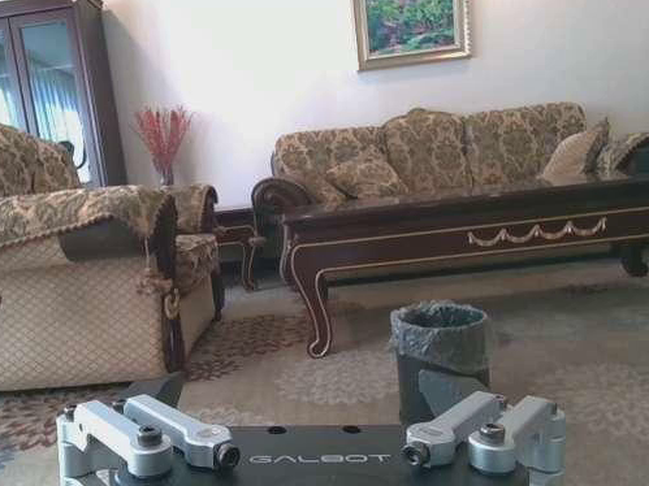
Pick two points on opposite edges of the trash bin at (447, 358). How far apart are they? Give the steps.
Physical size: about 19.8 cm
Opposite edges: (397, 365), (486, 354)
Size in pixels = sqrt((486 - 397)^2 + (365 - 354)^2) = 90 px
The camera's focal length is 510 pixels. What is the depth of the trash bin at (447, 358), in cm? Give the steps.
Distance from the camera = focal length * physical size / size in pixels = 510 * 19.8 / 90 = 112.2 cm
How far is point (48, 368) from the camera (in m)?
1.64
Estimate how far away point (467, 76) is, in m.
3.58
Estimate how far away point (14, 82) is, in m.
3.37
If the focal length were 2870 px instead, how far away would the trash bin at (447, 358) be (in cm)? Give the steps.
Distance from the camera = focal length * physical size / size in pixels = 2870 * 19.8 / 90 = 631.4 cm
